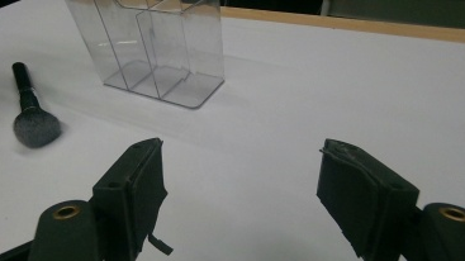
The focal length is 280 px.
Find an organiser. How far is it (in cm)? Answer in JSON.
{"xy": [155, 48], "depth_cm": 22.3}
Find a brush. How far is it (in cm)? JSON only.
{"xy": [31, 105], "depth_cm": 24.8}
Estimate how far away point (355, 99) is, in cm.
25.3
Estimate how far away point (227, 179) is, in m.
0.20
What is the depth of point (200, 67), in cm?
23.6
